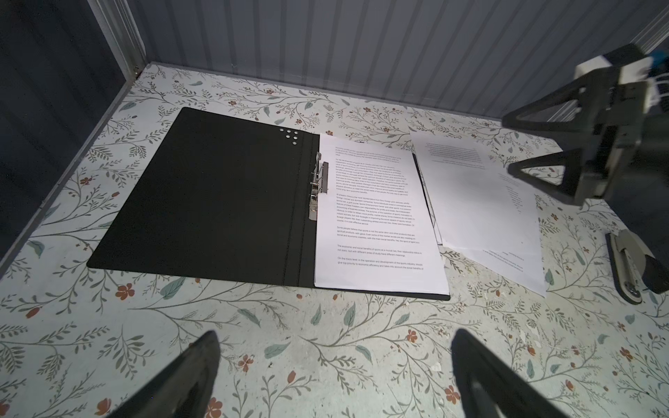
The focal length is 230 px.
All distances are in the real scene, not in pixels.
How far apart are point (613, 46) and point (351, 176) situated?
0.774 metres

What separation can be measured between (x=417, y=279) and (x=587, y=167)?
22.9 cm

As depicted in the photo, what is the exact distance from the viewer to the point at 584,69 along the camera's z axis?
0.877 feet

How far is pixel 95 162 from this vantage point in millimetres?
359

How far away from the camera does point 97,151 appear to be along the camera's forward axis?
368 millimetres

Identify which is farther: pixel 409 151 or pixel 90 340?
pixel 409 151

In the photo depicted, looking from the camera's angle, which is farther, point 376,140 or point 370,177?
point 376,140

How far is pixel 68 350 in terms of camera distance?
0.790 feet

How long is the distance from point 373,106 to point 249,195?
0.400m

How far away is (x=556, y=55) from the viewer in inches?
24.02

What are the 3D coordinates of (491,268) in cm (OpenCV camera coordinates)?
(27.3, 9.6, 41.0)

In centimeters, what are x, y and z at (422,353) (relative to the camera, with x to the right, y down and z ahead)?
(11.6, 17.9, 31.1)

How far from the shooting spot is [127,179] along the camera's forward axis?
355 mm

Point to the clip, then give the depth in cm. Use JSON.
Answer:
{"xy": [318, 188], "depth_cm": 41.5}

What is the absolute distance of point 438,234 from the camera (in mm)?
427

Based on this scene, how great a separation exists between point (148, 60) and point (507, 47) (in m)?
0.870

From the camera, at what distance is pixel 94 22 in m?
0.440
